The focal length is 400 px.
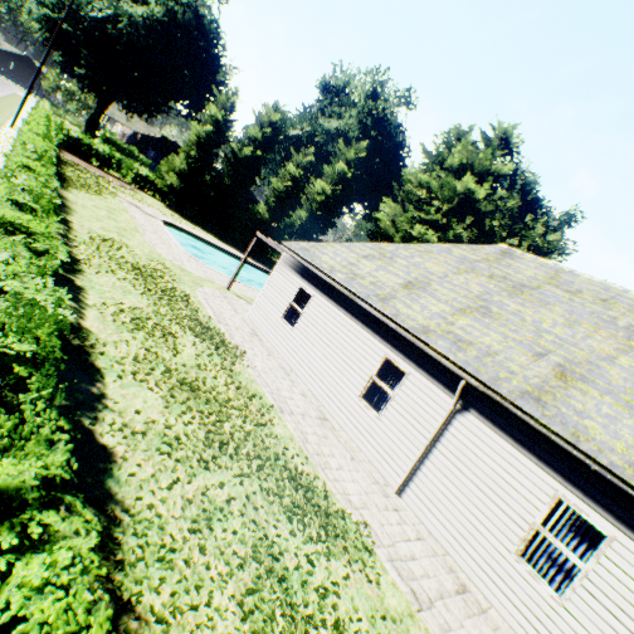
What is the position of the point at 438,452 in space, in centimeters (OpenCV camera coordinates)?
(283, 314, 979)

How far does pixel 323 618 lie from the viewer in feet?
18.1

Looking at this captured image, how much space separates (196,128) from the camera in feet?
112

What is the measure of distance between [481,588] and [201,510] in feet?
19.8

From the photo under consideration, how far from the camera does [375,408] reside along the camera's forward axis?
11799 mm

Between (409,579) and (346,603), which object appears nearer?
(346,603)

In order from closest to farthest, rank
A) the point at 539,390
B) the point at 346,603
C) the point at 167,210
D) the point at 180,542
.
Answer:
1. the point at 180,542
2. the point at 346,603
3. the point at 539,390
4. the point at 167,210

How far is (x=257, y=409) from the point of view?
972cm

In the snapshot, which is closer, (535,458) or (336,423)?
(535,458)

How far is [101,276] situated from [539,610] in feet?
42.5

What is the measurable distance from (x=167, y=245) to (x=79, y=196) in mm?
4857

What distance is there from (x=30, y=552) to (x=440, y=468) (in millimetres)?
8738

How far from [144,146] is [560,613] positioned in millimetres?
73510

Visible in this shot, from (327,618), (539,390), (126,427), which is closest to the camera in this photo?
(327,618)

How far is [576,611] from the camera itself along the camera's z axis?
290 inches

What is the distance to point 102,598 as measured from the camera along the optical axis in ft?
13.5

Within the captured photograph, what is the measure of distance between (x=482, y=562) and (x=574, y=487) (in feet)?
7.82

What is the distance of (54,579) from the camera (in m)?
2.29

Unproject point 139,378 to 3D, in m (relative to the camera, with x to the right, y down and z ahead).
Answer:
(-3.60, 1.21, 8.09)

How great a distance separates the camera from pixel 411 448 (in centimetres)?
1027

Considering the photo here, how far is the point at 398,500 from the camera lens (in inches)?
391

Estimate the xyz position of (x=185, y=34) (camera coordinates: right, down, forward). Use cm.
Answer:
(-1563, -3360, 4518)

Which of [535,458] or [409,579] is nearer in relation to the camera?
[409,579]
